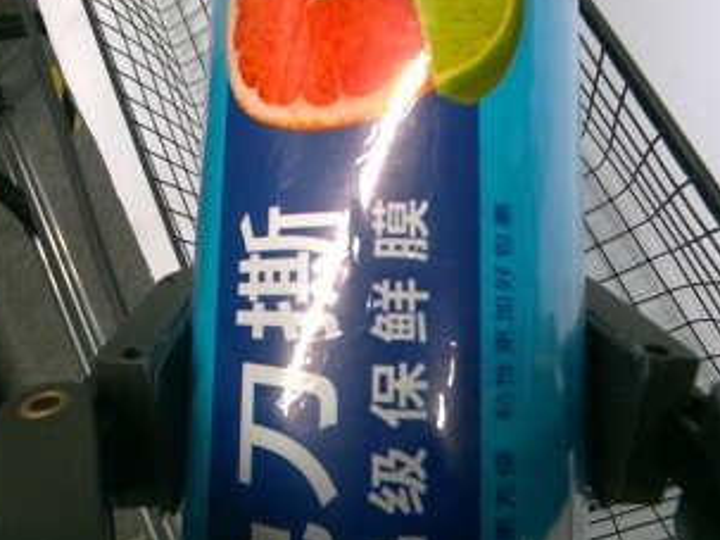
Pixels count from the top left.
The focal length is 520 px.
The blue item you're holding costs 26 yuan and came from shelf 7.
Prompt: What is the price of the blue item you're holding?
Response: It costs 26 yuan.

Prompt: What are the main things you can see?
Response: blue package, wire basket, gripper jaws

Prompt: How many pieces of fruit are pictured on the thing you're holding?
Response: two

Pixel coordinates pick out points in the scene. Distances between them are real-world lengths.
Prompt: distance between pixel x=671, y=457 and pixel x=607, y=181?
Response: It comes to 155 mm.

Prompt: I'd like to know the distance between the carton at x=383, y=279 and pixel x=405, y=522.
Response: Best guess: 28 mm.

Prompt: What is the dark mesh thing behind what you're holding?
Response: It is a wire basket.

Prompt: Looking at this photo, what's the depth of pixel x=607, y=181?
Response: About 208 mm from the camera.

